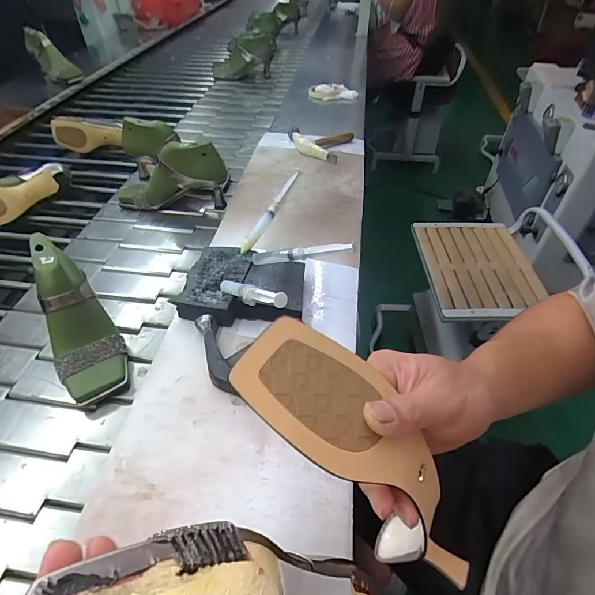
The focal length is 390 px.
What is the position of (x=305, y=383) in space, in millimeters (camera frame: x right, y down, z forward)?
(5, 51, 231)

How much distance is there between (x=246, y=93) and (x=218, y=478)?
55.06 inches

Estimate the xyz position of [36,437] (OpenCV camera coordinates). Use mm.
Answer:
(-316, 169, 467)

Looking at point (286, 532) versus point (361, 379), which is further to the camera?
point (286, 532)

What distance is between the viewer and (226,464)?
0.392m

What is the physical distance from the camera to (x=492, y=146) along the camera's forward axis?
2.265m

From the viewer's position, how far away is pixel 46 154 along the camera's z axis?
102.3 cm

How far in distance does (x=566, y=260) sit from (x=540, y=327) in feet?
4.263

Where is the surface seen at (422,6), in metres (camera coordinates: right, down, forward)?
(0.561, -1.304, 1.729)

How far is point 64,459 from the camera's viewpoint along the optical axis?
451 mm

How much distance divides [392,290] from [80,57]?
1983mm

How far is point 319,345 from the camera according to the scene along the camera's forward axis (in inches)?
9.87

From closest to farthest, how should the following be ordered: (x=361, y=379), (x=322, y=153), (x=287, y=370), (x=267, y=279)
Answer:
(x=287, y=370)
(x=361, y=379)
(x=267, y=279)
(x=322, y=153)

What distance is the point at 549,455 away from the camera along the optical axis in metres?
0.464

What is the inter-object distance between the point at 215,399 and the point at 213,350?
5.8 cm

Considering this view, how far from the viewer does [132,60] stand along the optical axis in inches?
64.85

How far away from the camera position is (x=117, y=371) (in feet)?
1.655

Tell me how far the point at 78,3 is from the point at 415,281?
6.491 ft

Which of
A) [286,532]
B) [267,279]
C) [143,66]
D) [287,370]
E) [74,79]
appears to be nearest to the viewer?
[287,370]

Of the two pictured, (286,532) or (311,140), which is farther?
(311,140)

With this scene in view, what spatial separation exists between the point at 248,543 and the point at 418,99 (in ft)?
7.583

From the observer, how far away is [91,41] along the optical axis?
193.7 cm

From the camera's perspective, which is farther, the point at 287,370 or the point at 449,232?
the point at 449,232
